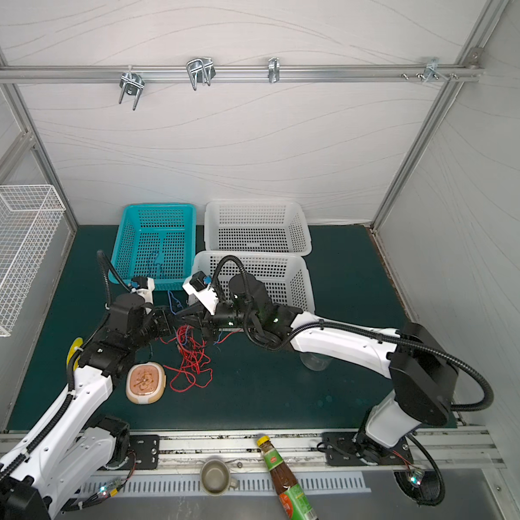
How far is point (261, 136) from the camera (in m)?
0.970
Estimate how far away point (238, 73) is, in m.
0.803
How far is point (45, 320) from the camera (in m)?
0.979
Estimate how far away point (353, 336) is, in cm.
52.4
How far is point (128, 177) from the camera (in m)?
1.105
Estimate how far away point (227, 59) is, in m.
0.812
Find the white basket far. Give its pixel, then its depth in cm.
(275, 227), 123.3 cm
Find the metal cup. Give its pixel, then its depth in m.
(216, 479), 0.712 m
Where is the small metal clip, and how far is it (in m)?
(274, 72), 0.802 m
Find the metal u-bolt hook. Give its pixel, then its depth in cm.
(132, 82), 83.4 cm
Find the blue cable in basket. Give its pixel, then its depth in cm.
(165, 259), 113.4 cm
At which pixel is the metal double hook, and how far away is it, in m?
(201, 68), 0.775 m
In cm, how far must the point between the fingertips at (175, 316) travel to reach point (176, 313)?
1.3
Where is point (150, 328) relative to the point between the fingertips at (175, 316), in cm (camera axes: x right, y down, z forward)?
-4.9, 1.6, -4.9
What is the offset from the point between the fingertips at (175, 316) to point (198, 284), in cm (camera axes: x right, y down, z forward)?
5.8, -8.2, -8.5
